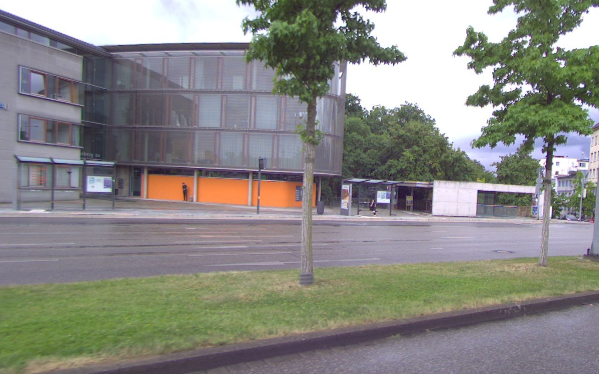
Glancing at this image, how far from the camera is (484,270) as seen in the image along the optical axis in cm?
861

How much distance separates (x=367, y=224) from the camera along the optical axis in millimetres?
24551

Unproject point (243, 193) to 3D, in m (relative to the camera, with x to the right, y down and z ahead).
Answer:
(-5.06, 0.59, 40.28)

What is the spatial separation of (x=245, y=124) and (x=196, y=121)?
4.82 m

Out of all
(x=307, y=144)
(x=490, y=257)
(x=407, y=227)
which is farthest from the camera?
(x=407, y=227)

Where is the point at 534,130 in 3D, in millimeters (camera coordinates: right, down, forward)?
(5446, -1270, 9480)

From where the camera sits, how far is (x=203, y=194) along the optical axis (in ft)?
136

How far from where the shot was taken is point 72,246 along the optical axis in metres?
13.0

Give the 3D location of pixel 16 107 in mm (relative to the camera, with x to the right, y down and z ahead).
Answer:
(-19640, -5293, 32845)

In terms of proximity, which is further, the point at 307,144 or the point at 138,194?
the point at 138,194

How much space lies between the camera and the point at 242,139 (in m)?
39.0

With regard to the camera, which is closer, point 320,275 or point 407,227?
point 320,275

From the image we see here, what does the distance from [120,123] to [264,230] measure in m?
28.0

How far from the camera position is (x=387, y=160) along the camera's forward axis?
46.1 metres

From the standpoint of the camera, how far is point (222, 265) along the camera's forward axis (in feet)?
33.3

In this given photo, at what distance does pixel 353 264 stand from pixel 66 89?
34893 mm

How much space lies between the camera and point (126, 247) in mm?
12662

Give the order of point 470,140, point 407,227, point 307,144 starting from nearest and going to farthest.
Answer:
point 307,144 < point 470,140 < point 407,227

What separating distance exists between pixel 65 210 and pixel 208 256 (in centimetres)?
1498

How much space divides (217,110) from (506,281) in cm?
3493

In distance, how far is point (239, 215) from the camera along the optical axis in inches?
1047

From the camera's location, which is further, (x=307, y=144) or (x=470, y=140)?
(x=470, y=140)

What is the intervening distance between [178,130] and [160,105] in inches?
117
